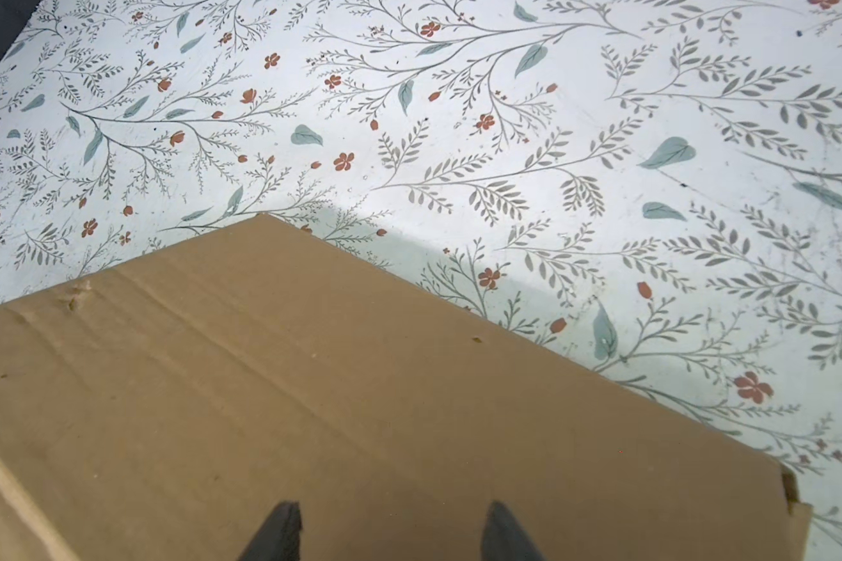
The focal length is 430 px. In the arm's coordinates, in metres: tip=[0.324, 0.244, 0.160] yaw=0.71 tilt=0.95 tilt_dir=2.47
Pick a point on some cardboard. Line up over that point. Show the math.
Cardboard: pixel (325, 405)
Spot straight below the gripper: (418, 519)
Offset right in the picture ≈ -0.035 m
Offset up in the picture ≈ 0.034 m
Picture right, in the arm's axes = (cos(yaw), sin(yaw)) = (cos(0.71), sin(0.71)) = (0.758, 0.652)
Picture up, in the arm's axes = (-sin(yaw), cos(yaw)) = (-0.652, 0.758)
Move = offset right × picture right + offset up × picture up = -0.035 × (0.758, 0.652) + 0.034 × (-0.652, 0.758) = (-0.049, 0.003) m
Goal = tip + move = (0.324, 0.244) + (-0.049, 0.003) = (0.275, 0.247) m
Length of the move = √((-0.049)² + 0.003²) = 0.049 m
Lined up already (within 0.02 m)? 0.049 ≥ 0.02, so no
